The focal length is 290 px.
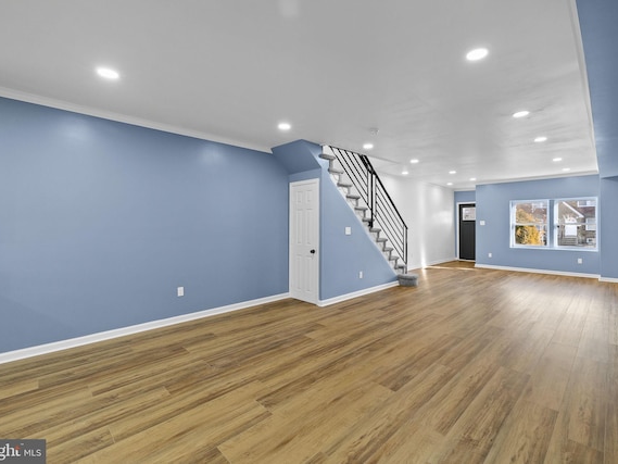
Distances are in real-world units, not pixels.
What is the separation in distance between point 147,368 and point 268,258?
2636 mm

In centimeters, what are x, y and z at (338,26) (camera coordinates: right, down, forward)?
(20, -140, 201)

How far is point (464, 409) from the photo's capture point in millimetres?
2152

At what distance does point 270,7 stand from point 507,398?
3282 millimetres

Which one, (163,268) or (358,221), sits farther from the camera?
(358,221)

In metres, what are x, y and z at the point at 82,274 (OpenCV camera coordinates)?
(-2.60, 0.48, 3.47)

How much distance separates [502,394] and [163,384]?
112 inches

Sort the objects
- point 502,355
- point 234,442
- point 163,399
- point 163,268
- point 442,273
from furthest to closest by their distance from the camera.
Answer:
point 442,273, point 163,268, point 502,355, point 163,399, point 234,442

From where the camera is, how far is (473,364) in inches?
112

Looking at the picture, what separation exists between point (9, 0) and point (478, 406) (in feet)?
13.5

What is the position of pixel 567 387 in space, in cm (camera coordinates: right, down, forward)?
(218, 131, 242)

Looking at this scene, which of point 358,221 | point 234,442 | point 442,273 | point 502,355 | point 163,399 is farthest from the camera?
point 442,273

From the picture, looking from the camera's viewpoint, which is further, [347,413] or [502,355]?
[502,355]

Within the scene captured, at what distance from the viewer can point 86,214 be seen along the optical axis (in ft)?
11.5

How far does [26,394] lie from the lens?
8.18ft

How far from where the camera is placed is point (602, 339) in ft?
11.1

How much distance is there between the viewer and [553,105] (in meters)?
3.22

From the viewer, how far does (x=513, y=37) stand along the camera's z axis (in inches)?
81.0

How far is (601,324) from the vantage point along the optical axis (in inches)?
154

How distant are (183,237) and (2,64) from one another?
7.84 ft

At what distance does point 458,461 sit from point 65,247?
13.5 feet

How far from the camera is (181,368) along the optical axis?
2878 millimetres

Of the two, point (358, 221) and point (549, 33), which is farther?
point (358, 221)
